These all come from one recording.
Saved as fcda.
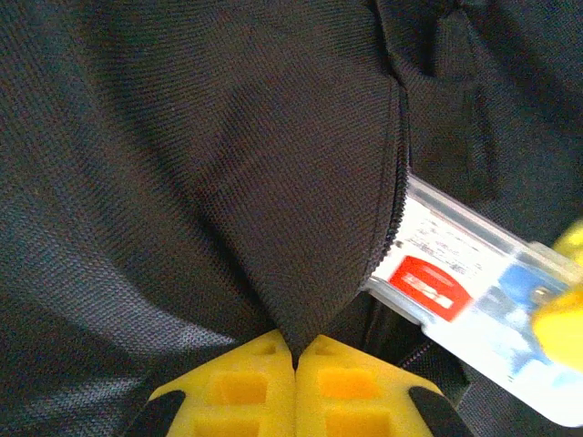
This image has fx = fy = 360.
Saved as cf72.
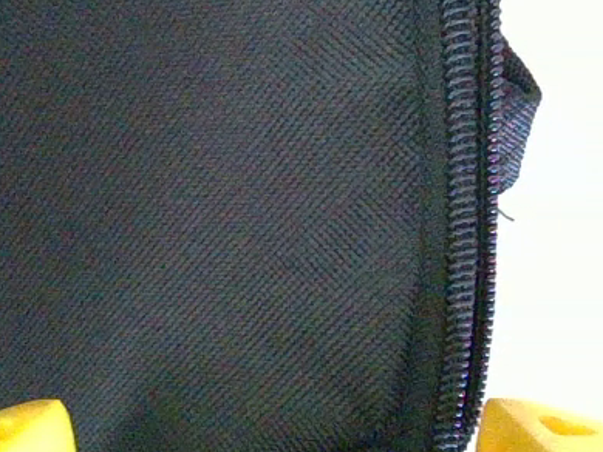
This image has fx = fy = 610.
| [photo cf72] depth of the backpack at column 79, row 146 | 10.7 centimeters |
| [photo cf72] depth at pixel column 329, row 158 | 10.1 centimeters |
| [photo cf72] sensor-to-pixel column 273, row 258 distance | 10.7 centimeters |
